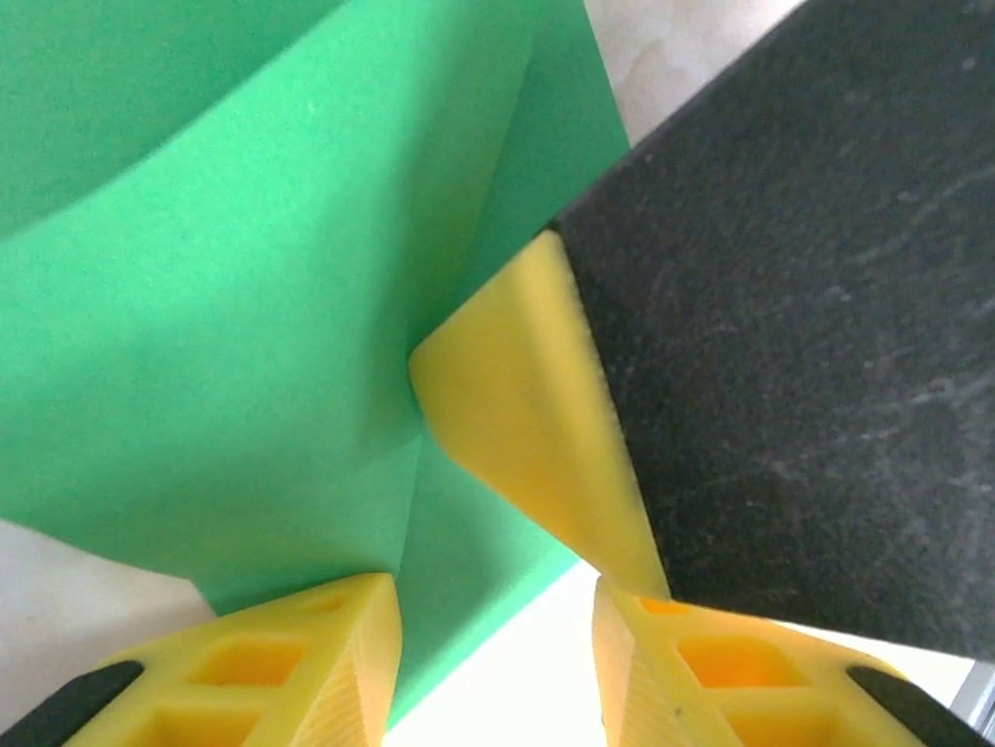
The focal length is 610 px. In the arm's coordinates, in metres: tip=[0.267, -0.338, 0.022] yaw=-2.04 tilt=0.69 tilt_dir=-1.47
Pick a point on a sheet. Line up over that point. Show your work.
Sheet: pixel (235, 312)
Spot straight below the gripper: (463, 582)
Offset right in the image ≈ -0.034 m
Offset up in the image ≈ 0.045 m
Image right, in the arm's axes = (cos(yaw), sin(yaw)) = (cos(-2.04), sin(-2.04)) = (-0.452, -0.892)
Image up, in the arm's axes = (-sin(yaw), cos(yaw)) = (0.892, -0.452)
Move = offset right × image right + offset up × image up = -0.034 × (-0.452, -0.892) + 0.045 × (0.892, -0.452) = (0.056, 0.010) m
Target = tip + move = (0.267, -0.338) + (0.056, 0.010) = (0.323, -0.328) m
Length of the move = √(0.056² + 0.010²) = 0.057 m
Already lined up (within 0.02 m)? 0.057 ≥ 0.02, so no
